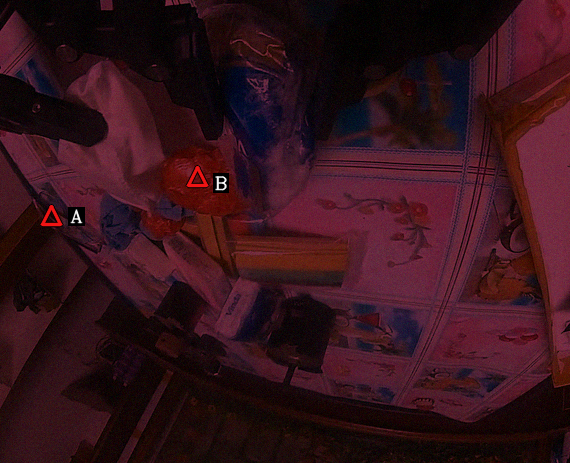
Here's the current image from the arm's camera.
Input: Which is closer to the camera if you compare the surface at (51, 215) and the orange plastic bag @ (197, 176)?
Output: orange plastic bag @ (197, 176)
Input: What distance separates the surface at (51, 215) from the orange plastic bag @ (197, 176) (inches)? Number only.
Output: 15.5
